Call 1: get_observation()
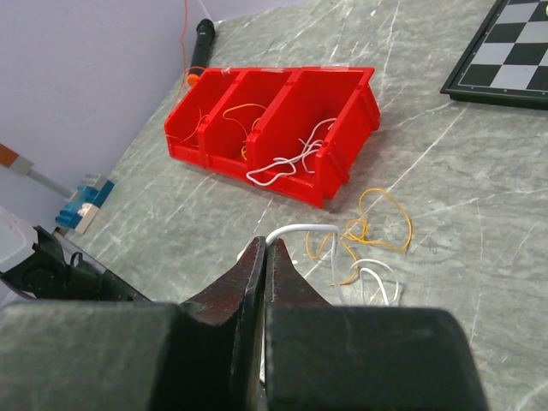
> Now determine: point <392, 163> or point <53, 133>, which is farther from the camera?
Point <53, 133>.
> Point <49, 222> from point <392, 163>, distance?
0.755 metres.
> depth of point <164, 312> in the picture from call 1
0.033 metres.
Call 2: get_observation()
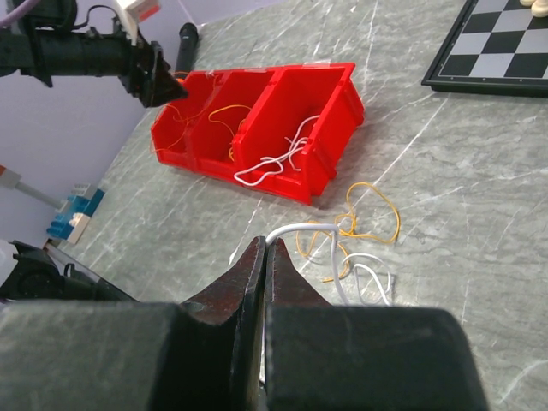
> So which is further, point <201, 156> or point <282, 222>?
Point <201, 156>.
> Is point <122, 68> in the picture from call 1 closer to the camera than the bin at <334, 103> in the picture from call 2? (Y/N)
N.
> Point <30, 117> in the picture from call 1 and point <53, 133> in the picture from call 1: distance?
0.050 metres.
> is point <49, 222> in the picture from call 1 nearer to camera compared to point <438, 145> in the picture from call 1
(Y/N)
N.
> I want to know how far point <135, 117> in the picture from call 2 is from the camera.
0.876 metres.
